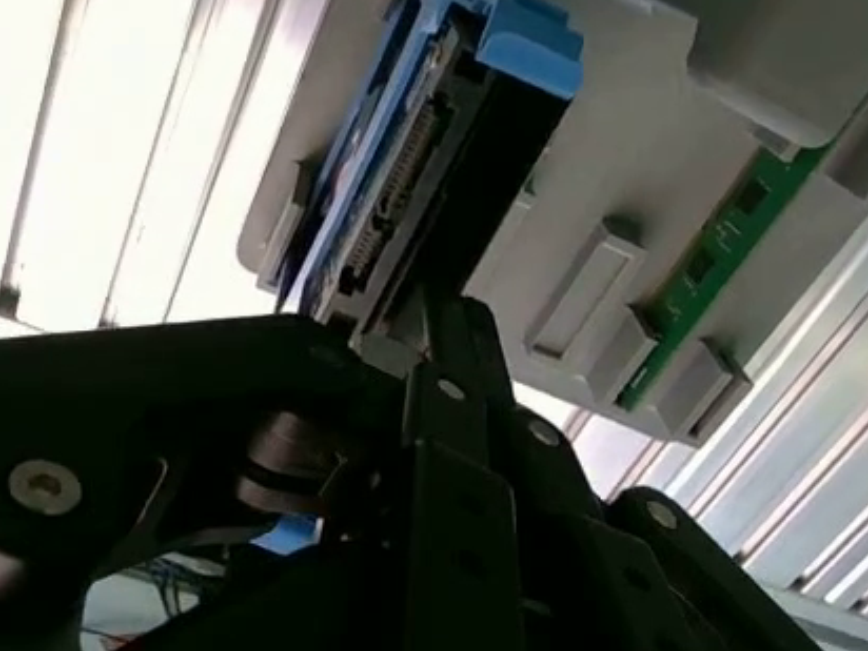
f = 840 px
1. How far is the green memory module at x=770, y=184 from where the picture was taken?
Looking through the camera, the green memory module at x=770, y=184 is about 28.2 centimeters away.
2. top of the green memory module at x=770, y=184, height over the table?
The top of the green memory module at x=770, y=184 is 2.9 centimeters above the table.
